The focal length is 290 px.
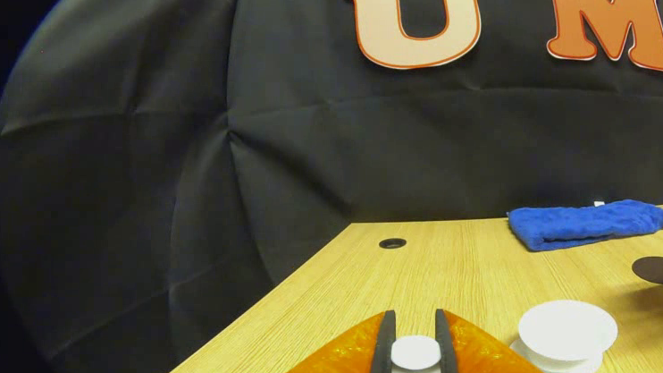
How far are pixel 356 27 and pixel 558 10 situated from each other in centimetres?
46.8

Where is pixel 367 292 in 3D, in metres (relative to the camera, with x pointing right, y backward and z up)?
(0.047, -0.398, -0.180)

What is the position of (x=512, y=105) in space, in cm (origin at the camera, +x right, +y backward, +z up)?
(37.0, -49.4, 20.5)

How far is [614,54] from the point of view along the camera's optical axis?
1.022 ft

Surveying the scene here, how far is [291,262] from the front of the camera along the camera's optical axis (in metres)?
0.78

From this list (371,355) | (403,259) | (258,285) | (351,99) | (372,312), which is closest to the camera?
(371,355)

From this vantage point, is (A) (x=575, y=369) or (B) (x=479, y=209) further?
(B) (x=479, y=209)

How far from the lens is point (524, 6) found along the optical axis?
0.40 m

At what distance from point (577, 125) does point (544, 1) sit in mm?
347

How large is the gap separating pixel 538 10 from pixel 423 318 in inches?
28.18

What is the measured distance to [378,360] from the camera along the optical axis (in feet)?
0.29

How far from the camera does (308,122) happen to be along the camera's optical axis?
0.68 meters

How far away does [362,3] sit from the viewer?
0.56m

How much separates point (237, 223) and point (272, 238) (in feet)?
0.37

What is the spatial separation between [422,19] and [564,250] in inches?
24.47

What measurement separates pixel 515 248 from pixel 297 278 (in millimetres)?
404

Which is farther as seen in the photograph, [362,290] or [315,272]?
[315,272]

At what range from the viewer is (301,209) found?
73.8 cm

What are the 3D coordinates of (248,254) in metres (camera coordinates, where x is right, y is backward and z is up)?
(-0.232, -0.736, -0.200)

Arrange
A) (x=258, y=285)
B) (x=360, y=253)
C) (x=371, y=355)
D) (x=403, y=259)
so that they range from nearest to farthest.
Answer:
(x=371, y=355)
(x=403, y=259)
(x=360, y=253)
(x=258, y=285)

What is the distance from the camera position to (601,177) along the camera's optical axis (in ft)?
1.43

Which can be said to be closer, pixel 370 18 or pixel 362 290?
pixel 362 290

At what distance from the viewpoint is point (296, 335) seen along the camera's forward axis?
0.30m
